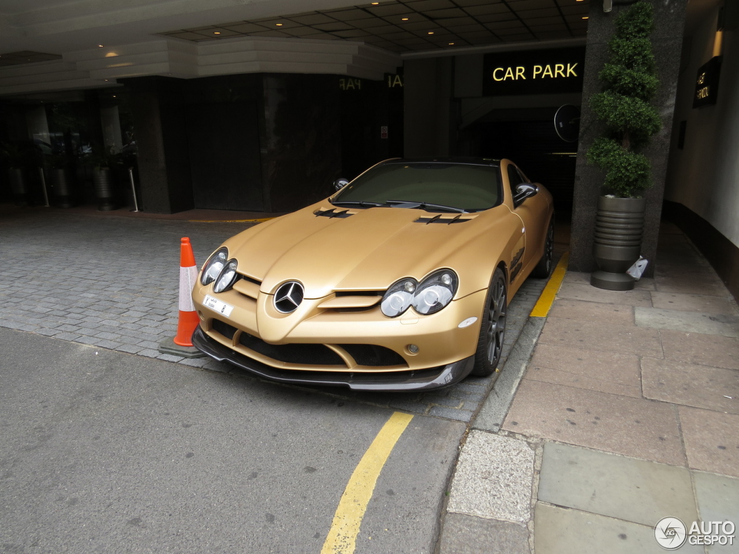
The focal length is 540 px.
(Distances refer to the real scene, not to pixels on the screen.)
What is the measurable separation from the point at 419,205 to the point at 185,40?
341 inches

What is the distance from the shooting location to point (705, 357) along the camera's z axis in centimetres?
410

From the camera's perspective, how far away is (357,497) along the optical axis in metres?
2.61

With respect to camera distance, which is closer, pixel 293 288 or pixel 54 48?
pixel 293 288

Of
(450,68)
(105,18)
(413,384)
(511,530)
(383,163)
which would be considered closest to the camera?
(511,530)

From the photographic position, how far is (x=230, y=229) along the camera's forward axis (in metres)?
10.1

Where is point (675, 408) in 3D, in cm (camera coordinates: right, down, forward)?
(190, 82, 335)

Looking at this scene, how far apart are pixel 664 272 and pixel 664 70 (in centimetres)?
237

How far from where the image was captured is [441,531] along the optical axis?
242 centimetres

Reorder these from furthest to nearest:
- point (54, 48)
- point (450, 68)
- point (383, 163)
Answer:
point (450, 68)
point (54, 48)
point (383, 163)

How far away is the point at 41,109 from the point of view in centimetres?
1546

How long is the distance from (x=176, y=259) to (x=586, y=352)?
567 centimetres

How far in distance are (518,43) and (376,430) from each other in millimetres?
11031

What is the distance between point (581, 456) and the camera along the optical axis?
288cm

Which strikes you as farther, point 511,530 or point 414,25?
point 414,25

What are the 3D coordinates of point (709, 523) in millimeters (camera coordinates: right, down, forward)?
(1514, 1095, 2400)

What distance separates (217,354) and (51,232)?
8.14 m

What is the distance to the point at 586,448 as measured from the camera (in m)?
2.96

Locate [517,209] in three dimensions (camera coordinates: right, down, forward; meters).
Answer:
(1.29, -0.59, 4.71)

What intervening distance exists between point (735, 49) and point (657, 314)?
4301mm

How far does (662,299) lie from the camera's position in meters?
5.55

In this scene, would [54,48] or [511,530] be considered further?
[54,48]

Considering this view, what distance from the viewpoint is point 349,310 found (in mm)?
3229
